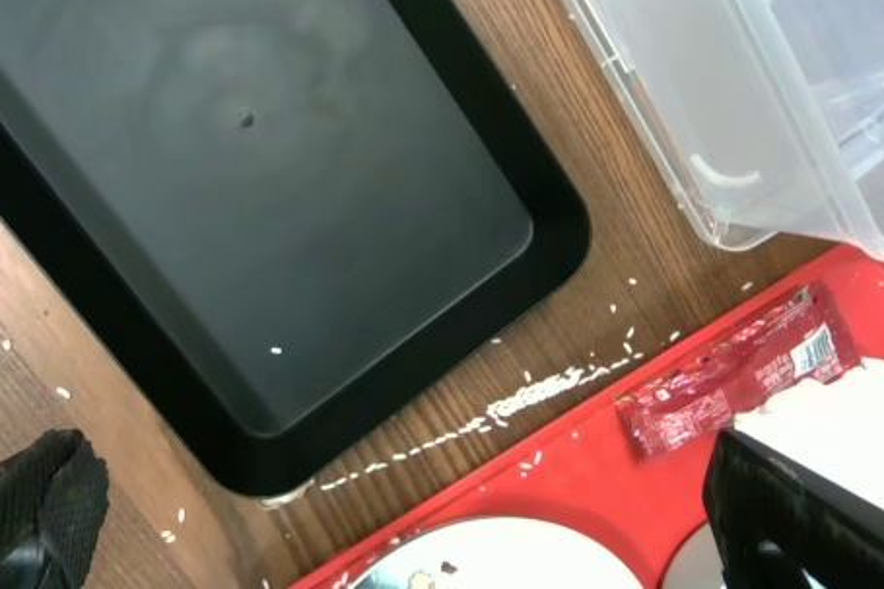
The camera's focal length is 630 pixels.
[request] Quick one: depth of the black tray (centimeters)? Round it. Answer in JSON.
[reply] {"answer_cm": 27}
[request] Measure the width of the red wrapper from the image. Use centimeters. Round it. Answer in JSON.
[reply] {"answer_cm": 4}
